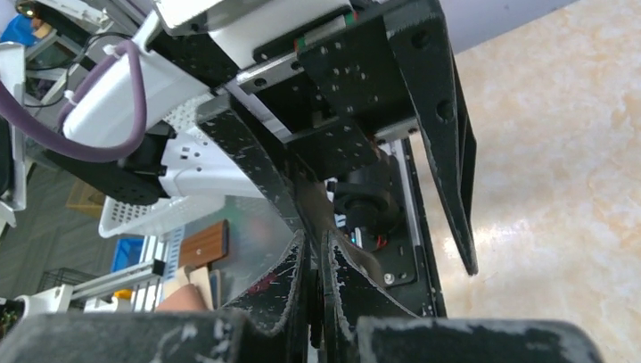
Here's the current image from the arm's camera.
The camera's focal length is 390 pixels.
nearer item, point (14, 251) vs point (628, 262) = point (628, 262)
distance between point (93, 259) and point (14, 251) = 1317 mm
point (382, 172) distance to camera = 468 mm
